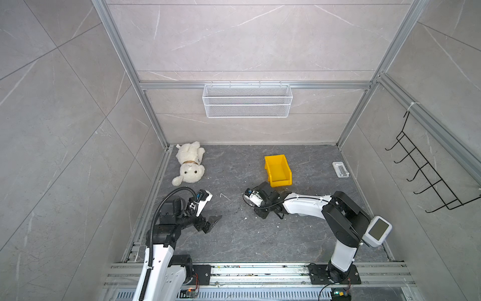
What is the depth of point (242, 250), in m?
0.814
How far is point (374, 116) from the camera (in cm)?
96.0
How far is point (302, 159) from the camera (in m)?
1.162
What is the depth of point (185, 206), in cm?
62.8
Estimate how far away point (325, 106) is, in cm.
105.6
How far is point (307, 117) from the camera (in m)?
1.105
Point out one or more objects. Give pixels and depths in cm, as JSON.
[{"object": "small metal hex key", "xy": [225, 196], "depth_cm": 98.8}, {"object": "small white plastic tray", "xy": [339, 167], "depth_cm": 109.7}]
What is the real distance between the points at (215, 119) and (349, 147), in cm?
88.0
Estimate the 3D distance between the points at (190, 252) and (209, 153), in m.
0.590
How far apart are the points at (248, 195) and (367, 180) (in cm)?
68.1
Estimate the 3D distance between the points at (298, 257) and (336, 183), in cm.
47.7
